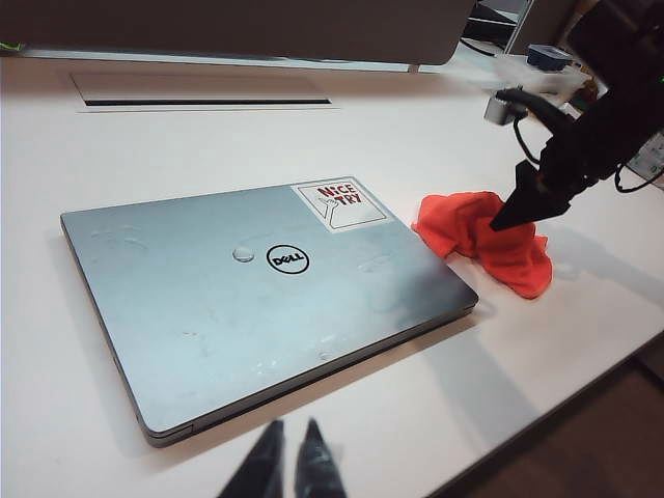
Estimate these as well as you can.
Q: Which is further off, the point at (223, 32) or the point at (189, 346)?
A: The point at (223, 32).
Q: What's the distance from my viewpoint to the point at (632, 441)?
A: 42.9 inches.
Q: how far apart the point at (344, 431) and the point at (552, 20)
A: 44.9 inches.
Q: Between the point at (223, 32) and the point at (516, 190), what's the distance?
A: 21.7 inches.
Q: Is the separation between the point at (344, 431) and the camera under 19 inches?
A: Yes.
